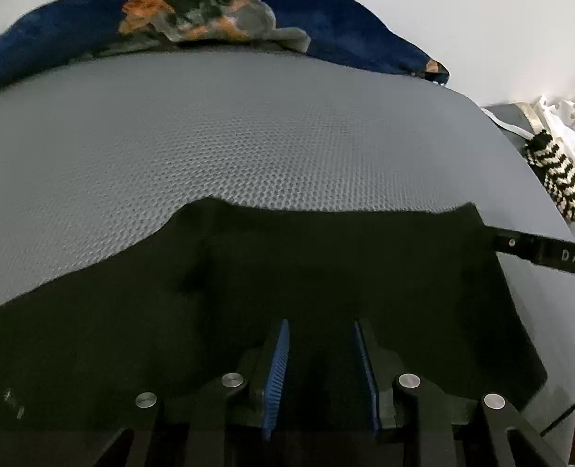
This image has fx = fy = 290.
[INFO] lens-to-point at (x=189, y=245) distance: 164 mm
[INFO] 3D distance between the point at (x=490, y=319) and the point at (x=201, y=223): 231 mm
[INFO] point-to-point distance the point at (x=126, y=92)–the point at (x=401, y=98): 393 mm
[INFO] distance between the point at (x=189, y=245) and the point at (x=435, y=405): 148 mm
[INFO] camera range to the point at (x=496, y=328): 181 mm
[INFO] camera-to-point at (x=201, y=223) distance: 172 mm
